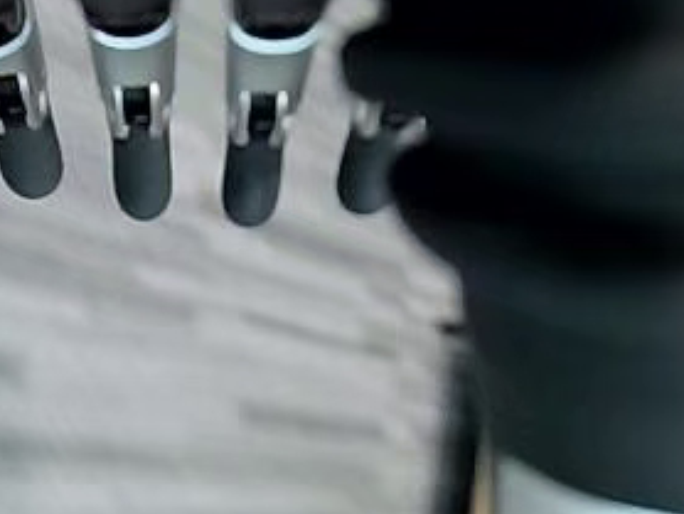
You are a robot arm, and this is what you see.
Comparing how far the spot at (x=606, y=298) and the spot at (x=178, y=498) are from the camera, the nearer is the spot at (x=606, y=298).
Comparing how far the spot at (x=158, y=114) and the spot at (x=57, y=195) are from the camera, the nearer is the spot at (x=158, y=114).
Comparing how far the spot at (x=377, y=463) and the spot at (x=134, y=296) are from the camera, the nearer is the spot at (x=134, y=296).
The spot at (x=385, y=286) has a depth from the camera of 106.6 centimeters.
